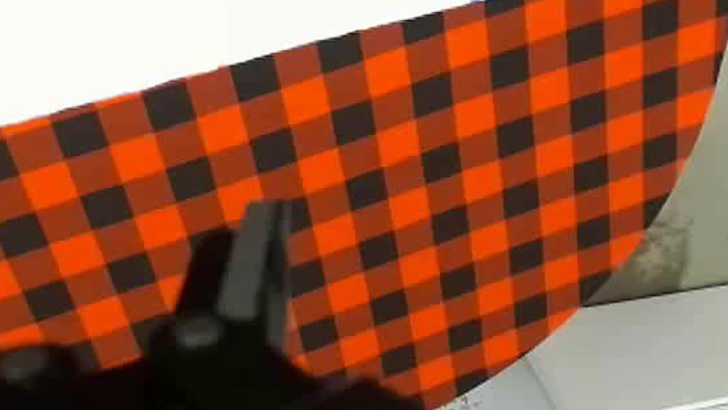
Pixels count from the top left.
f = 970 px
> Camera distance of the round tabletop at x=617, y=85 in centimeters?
Its depth is about 97.0 cm.
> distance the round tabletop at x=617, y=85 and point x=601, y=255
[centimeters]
Close to 21.7 cm.
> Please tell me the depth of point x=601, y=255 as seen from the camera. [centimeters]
I'd say 109.6 cm.
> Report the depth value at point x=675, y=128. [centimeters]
Somewhere near 102.2 cm.
